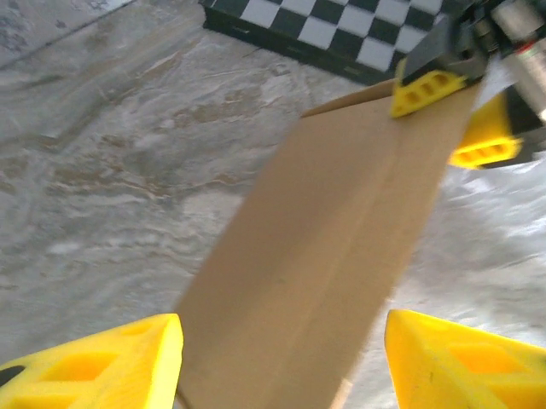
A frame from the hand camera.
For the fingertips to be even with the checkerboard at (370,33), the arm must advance 0.419m.
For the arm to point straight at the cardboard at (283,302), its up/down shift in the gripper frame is 0.069m down.
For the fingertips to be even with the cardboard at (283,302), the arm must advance 0.089m.
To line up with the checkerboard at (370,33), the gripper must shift right.
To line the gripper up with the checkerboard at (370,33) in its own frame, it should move 0.116m to the right and 0.087m up.
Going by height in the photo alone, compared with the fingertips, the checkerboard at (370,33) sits higher.
